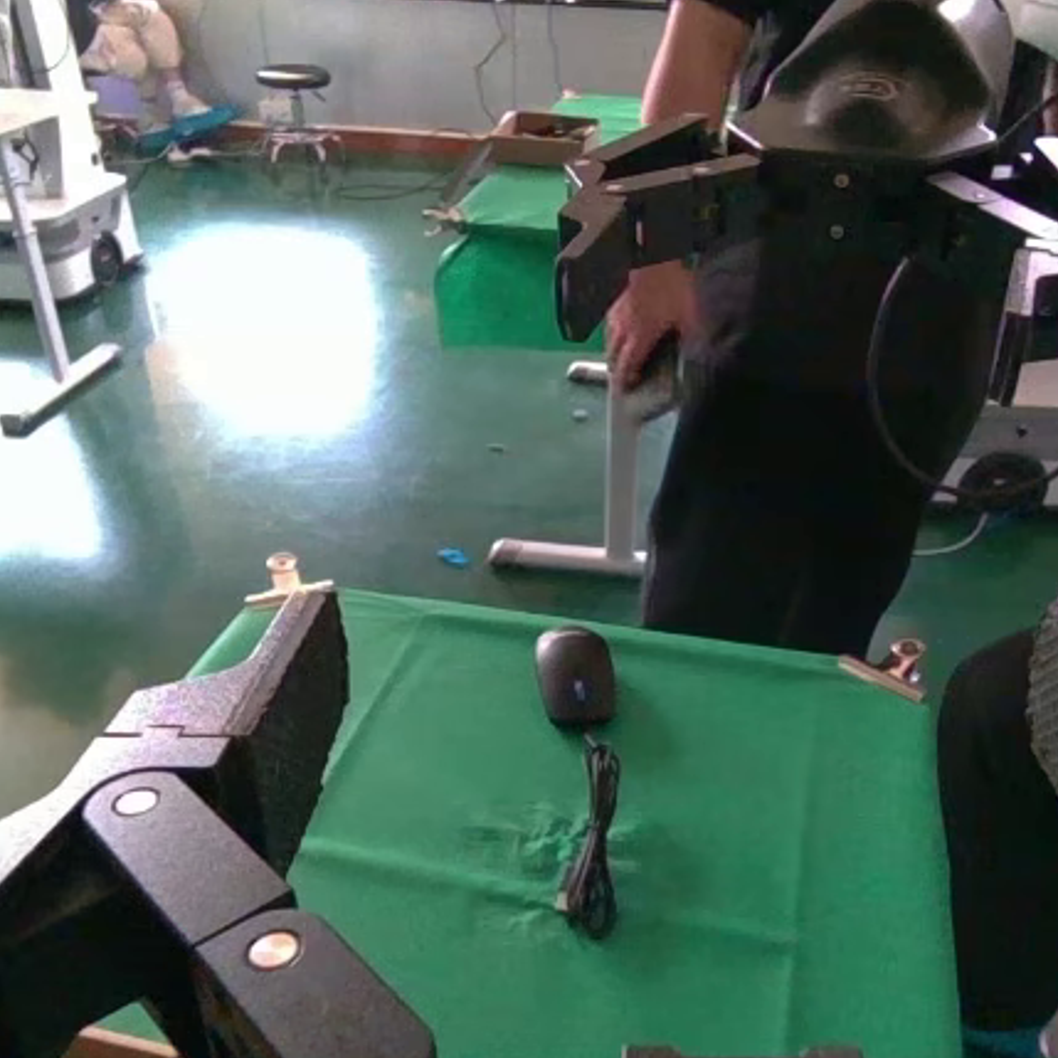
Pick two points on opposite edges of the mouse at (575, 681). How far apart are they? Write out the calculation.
Physical size ≈ 8.4 cm
Opposite edges: (575, 627), (575, 731)
Apparent size = 731 - 627 = 104 px
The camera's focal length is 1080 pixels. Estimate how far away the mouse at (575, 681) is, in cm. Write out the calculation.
Distance from the camera = focal length * physical size / apparent size = 1080 * 8.4 / 104 = 87.2 cm
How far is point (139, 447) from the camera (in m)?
2.60
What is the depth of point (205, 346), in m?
3.12
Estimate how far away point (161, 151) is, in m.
4.80
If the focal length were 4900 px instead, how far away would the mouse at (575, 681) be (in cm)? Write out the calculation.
Distance from the camera = focal length * physical size / apparent size = 4900 * 8.4 / 104 = 395.8 cm
